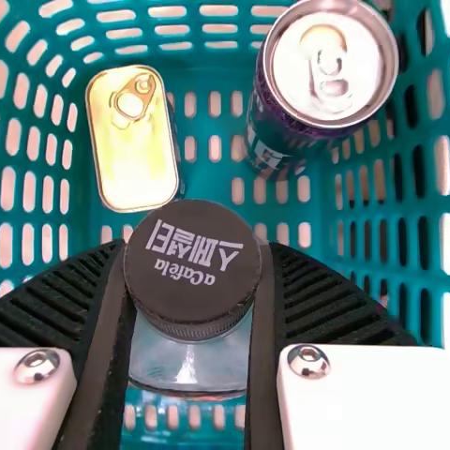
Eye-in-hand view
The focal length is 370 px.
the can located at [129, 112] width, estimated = 6cm.
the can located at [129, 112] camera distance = 25cm.
